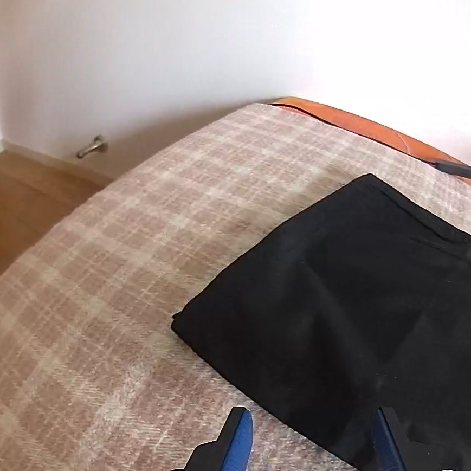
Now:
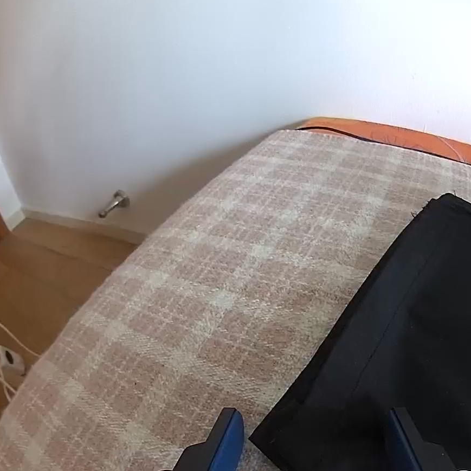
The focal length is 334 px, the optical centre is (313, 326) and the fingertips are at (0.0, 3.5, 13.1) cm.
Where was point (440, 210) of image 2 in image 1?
[356, 186]
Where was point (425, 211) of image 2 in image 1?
[349, 184]
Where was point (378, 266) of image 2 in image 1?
[297, 215]
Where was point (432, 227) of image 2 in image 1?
[344, 197]
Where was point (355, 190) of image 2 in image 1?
[302, 160]
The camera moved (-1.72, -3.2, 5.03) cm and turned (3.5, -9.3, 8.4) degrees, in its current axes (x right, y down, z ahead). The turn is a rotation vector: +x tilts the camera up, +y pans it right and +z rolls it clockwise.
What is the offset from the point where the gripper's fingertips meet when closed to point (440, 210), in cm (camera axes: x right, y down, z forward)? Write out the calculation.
Same point in image 1: (356, 186)
Lens distortion: too large to triangulate
Estimated depth: about 21.1 cm
Right of the camera: about 8.9 cm
Down from the camera: about -8.1 cm
From the fingertips = (right, down, depth) - fingertips = (8.9, -8.1, 21.1) - (0.0, 3.5, 13.1) = (8.9, -11.6, 8.0) cm
Between the fingers? no
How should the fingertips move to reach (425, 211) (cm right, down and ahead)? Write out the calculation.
Same point in image 1: (349, 184)
Lens distortion: too large to triangulate
Estimated depth: about 21.0 cm
Right of the camera: about 7.7 cm
Down from the camera: about -7.9 cm
From the fingertips = (right, down, depth) - fingertips = (7.7, -7.9, 21.0) - (0.0, 3.5, 13.1) = (7.7, -11.4, 7.9) cm
Between the fingers? no
